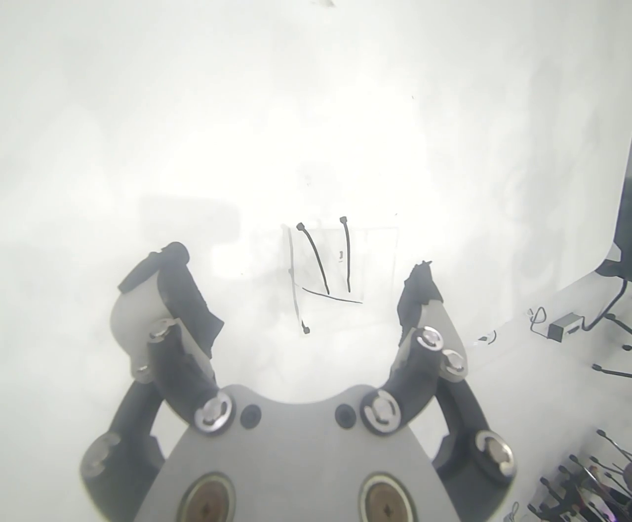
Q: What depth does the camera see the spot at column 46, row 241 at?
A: Roughly 15.6 cm from the viewpoint.
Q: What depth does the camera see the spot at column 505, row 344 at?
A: Roughly 155.2 cm from the viewpoint.
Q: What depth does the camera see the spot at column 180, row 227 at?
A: Roughly 17.9 cm from the viewpoint.
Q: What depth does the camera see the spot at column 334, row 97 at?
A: Roughly 19.6 cm from the viewpoint.
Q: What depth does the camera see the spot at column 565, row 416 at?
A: Roughly 209.2 cm from the viewpoint.
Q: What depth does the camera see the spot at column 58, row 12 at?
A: Roughly 13.5 cm from the viewpoint.
